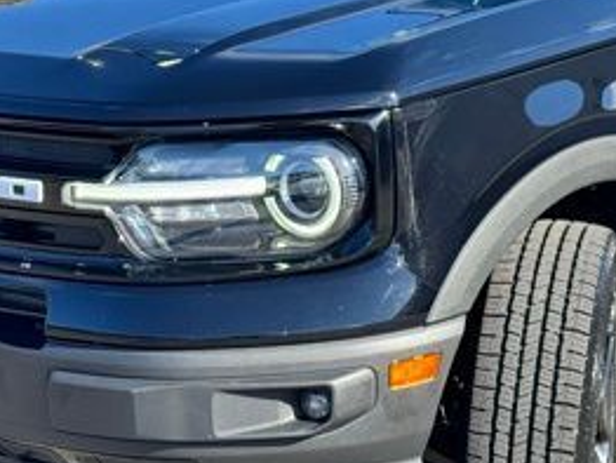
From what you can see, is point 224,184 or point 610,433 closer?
point 224,184

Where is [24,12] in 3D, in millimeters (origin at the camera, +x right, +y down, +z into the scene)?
(-567, -438, 3751)

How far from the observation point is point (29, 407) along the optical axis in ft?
10.8

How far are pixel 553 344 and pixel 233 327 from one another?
26.5 inches

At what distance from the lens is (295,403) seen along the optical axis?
3.21m

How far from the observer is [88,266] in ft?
10.7

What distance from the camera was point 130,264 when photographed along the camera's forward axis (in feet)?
10.7

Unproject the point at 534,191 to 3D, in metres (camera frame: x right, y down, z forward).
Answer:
(0.42, -0.07, 3.48)

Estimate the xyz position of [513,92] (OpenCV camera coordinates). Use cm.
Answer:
(38, -26, 345)

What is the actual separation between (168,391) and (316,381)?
9.8 inches

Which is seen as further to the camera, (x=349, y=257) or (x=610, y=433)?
(x=610, y=433)

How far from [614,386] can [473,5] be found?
84 cm

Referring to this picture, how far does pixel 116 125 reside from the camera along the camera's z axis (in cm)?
321

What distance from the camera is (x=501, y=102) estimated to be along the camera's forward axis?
11.2 ft

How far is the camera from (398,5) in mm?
3653

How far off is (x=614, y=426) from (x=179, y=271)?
1088mm

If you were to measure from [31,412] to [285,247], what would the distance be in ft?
1.73

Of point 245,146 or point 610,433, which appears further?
point 610,433

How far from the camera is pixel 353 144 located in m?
3.22

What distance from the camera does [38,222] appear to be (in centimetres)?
333

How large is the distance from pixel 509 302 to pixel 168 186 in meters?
0.73
